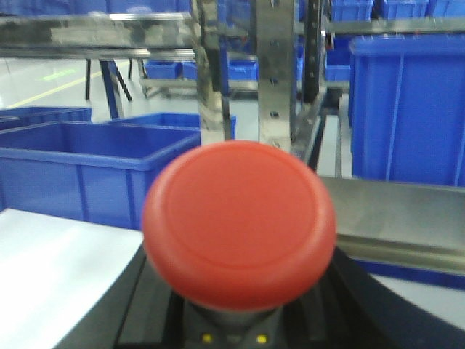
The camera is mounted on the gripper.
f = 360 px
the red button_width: 4.0 centimeters
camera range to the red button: 7.4 centimeters
